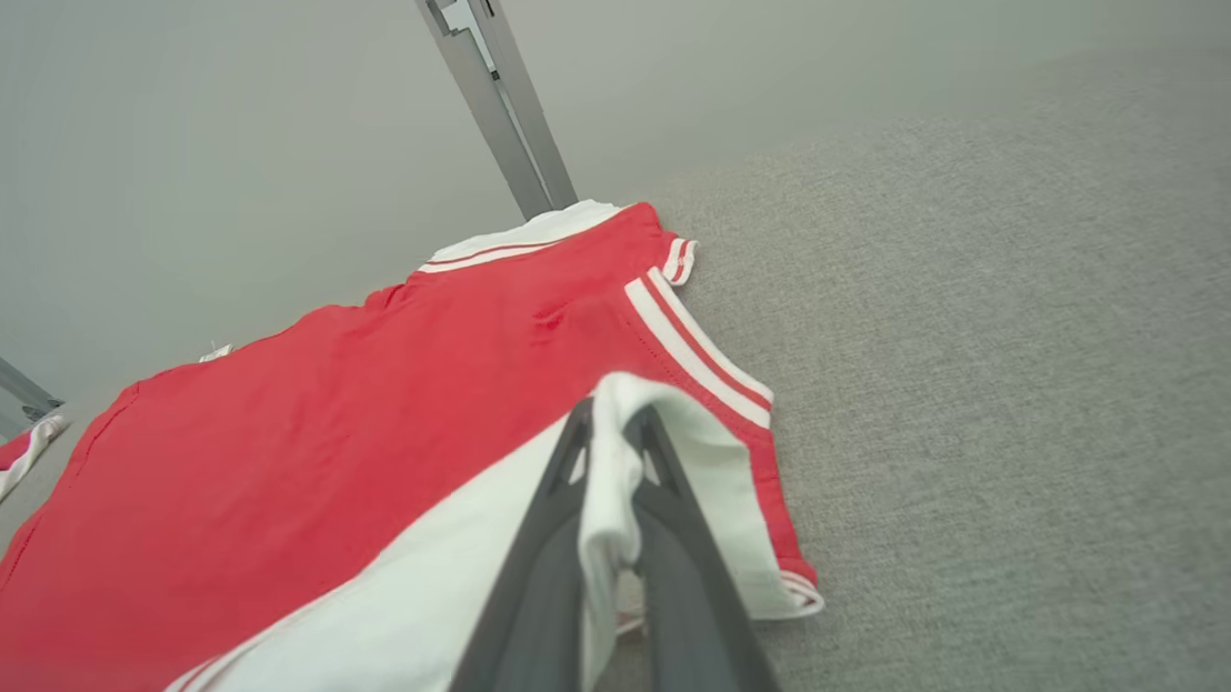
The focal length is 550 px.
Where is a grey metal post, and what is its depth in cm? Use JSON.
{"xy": [493, 92], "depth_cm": 62.1}
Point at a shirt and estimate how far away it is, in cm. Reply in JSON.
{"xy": [348, 437], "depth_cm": 26.1}
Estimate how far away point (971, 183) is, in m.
0.256
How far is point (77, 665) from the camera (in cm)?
21.4
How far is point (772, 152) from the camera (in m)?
0.360
